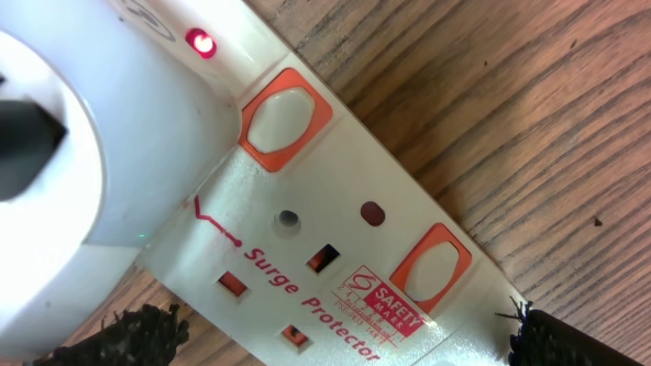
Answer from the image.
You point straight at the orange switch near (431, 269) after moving twenty-two millimetres right and fifteen millimetres up.
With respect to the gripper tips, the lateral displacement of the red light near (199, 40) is thirty-one millimetres left.
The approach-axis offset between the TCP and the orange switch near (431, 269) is six millimetres.
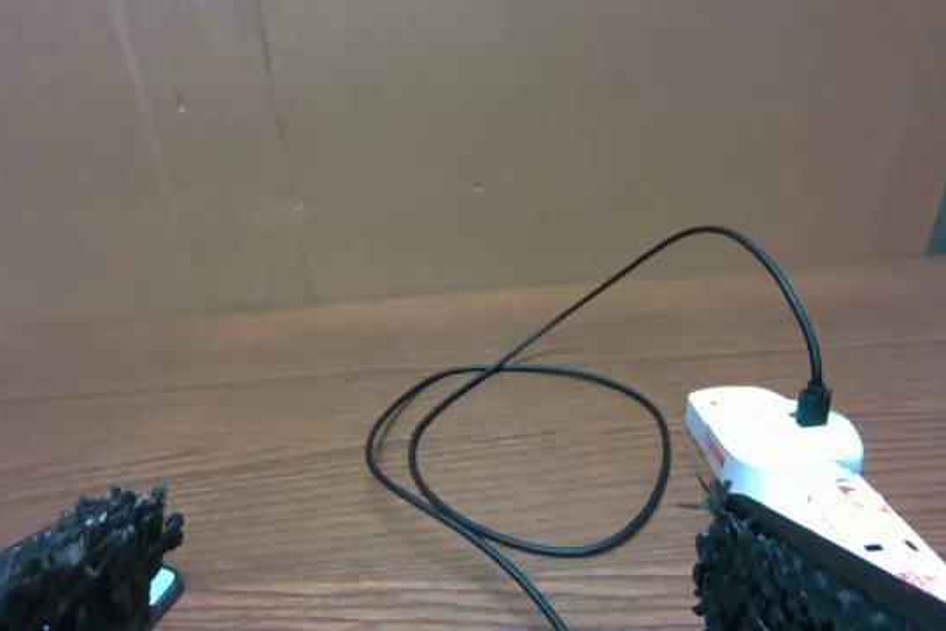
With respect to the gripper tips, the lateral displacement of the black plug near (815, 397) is one hundred eighty-seven millimetres right.
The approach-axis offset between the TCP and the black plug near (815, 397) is one hundred sixty-eight millimetres.
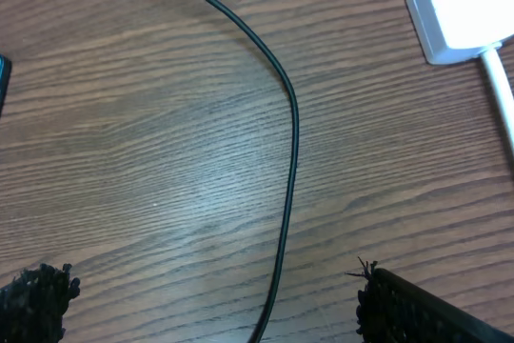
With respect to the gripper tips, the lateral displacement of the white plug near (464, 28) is one hundred fifty-five millimetres right.
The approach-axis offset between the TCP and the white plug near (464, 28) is one hundred forty-two millimetres.
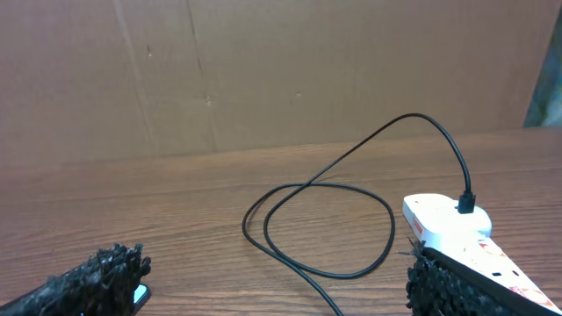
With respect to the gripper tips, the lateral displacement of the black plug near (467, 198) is one hundred eighty-seven millimetres right.
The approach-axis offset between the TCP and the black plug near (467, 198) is one hundred sixty-eight millimetres.
